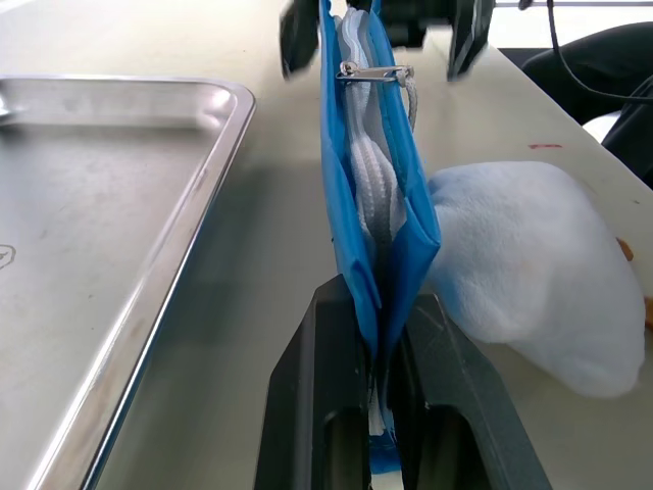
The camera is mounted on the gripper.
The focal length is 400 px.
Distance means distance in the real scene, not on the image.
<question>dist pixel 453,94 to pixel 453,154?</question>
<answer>The actual distance between pixel 453,94 and pixel 453,154 is close to 9.1 centimetres.</answer>
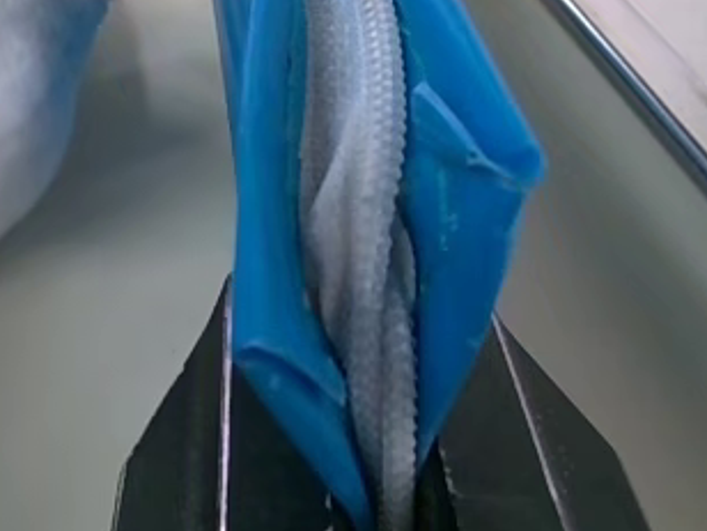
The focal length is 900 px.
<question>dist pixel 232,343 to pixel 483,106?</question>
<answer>The actual distance between pixel 232,343 and pixel 483,106 is close to 2.5 centimetres.</answer>
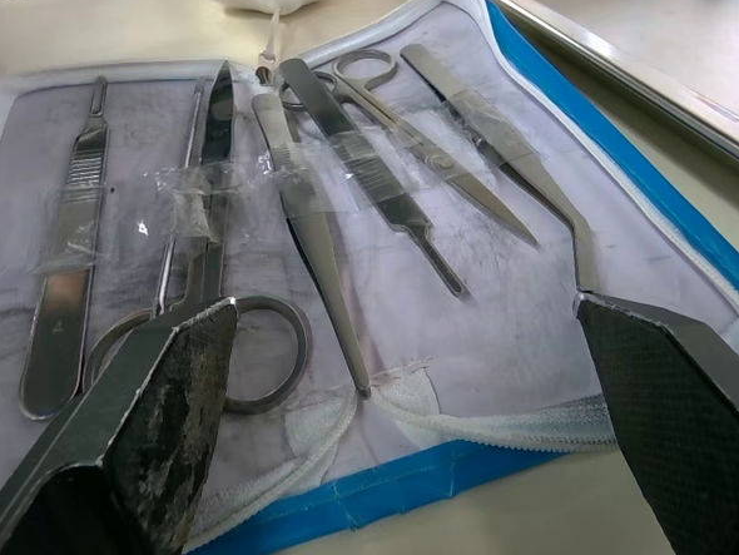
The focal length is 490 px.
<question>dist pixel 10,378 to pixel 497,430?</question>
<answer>The actual distance between pixel 10,378 and pixel 497,430 is close to 9.6 centimetres.</answer>
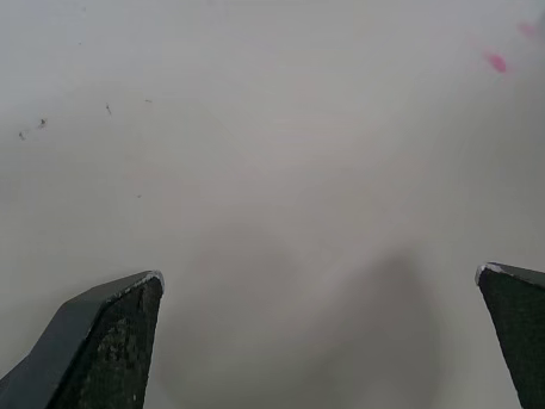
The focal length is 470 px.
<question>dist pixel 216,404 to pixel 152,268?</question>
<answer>The actual distance between pixel 216,404 and pixel 152,268 is close to 3.8 centimetres.</answer>
